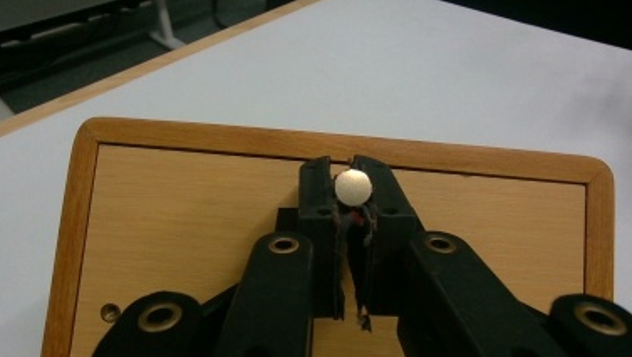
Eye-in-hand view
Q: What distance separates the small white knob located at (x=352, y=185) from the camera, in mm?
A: Around 79 millimetres
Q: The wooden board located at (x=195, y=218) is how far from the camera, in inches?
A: Around 4.0 inches
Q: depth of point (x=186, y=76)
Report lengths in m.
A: Around 0.367 metres
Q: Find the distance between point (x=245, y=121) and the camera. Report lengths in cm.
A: Around 31.7 centimetres
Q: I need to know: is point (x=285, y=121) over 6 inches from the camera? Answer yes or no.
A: Yes
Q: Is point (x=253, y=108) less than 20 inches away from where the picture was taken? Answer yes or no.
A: Yes
